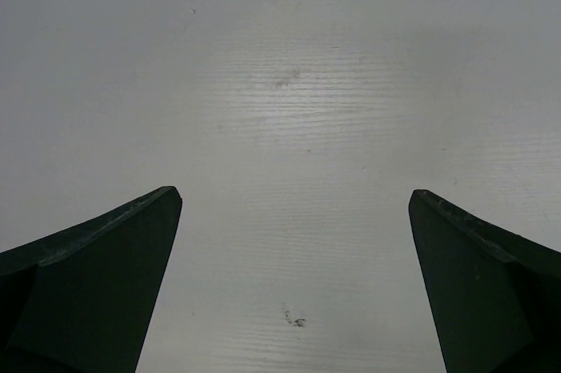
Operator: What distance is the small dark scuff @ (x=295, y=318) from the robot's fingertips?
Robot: around 180 millimetres
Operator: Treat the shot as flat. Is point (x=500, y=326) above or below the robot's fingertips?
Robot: below
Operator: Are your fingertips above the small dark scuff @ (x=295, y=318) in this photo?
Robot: yes
